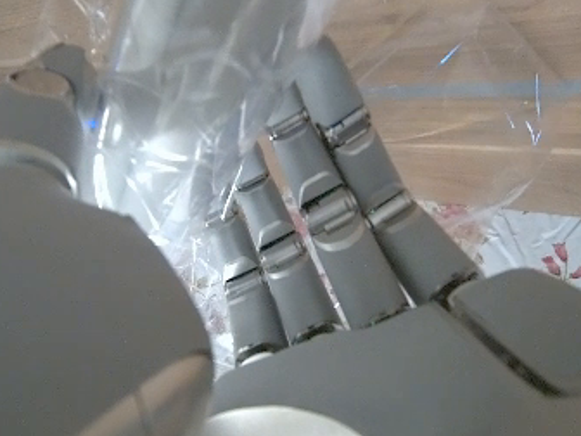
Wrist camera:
Tell me: the spot at 517,134 or the spot at 559,104, which is nearer the camera?
Answer:
The spot at 559,104.
Tell me: the spot at 348,21 or the spot at 453,208, which is nearer the camera?
Answer:
The spot at 348,21.
Tell me: the spot at 562,256 or the spot at 517,99, which is nearer the camera?
Answer:
The spot at 517,99.
